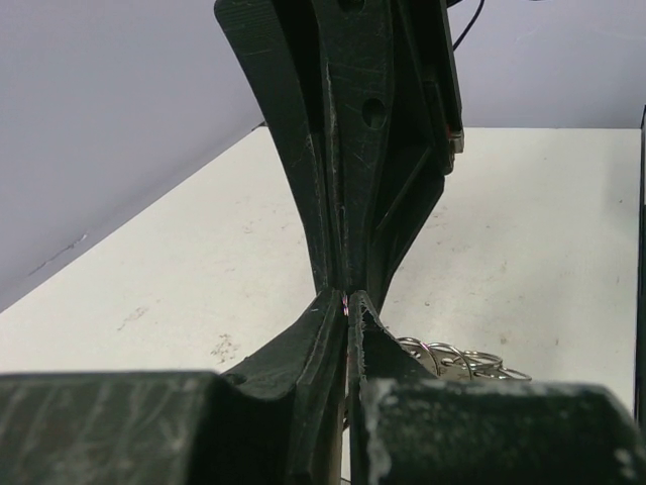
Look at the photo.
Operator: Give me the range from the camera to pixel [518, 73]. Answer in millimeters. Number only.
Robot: 672
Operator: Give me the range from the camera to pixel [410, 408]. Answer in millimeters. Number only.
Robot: 31
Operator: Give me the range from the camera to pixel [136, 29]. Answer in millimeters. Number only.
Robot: 737
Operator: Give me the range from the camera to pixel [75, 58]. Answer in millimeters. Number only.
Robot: 668
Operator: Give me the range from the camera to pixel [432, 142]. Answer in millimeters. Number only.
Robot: 172
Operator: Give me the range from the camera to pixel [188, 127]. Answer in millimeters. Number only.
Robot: 858
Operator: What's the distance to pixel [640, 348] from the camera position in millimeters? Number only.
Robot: 323
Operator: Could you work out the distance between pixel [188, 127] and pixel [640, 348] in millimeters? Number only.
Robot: 796
